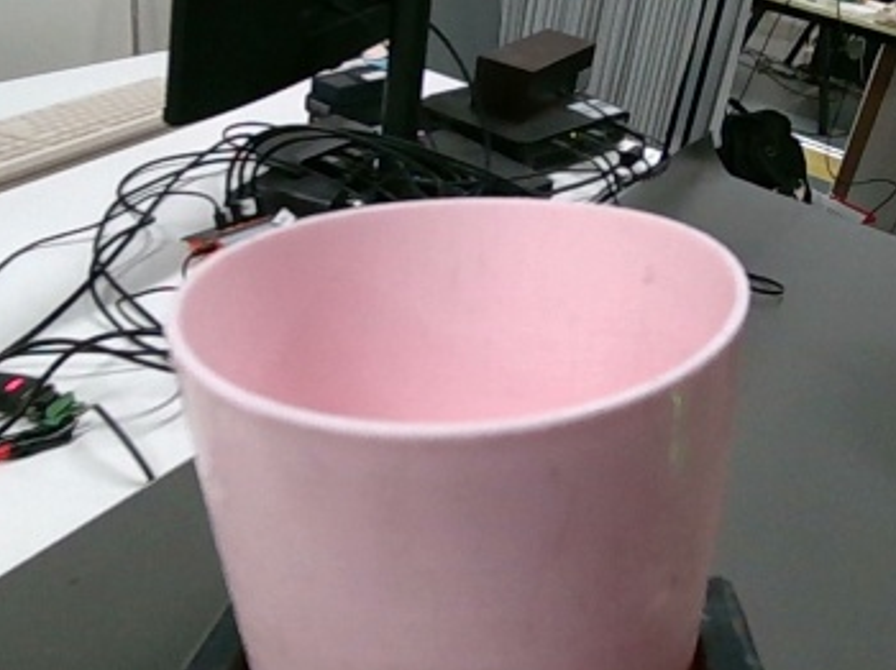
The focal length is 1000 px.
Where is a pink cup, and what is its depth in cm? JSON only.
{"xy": [467, 528], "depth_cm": 9.4}
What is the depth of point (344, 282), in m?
0.146
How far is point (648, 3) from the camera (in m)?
2.445
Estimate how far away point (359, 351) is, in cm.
14.9
